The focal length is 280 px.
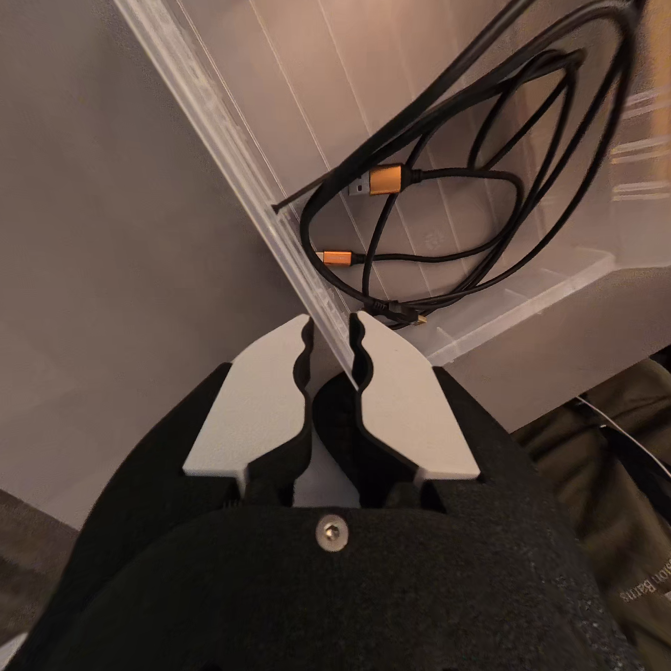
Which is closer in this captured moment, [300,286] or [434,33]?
[300,286]

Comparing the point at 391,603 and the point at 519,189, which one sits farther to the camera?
the point at 519,189

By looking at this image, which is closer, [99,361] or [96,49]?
[96,49]

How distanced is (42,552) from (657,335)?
2047mm

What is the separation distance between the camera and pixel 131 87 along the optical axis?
6.24 inches

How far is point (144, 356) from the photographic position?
21.9 cm

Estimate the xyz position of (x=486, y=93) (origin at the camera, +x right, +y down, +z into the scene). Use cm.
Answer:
(6.4, -10.3, 12.0)

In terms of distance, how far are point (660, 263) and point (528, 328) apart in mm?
103

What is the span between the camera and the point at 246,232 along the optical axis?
0.198 meters

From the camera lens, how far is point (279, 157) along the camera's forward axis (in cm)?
18.4

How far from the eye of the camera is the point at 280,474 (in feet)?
0.231

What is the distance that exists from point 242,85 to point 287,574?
0.227m

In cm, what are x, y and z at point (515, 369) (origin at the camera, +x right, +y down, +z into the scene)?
(18.8, 3.5, 29.4)

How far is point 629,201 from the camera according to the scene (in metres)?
0.179

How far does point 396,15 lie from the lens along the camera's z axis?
0.167 metres

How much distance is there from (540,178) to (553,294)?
0.083m

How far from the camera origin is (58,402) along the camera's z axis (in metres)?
0.221

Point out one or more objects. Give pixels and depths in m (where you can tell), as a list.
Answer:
- broad orange-sleeved plug [385,179]: 0.158 m
- clear bin [232,120]
- small black gold-tipped plug [403,315]: 0.220 m
- slimmer orange plug [337,258]: 0.208 m
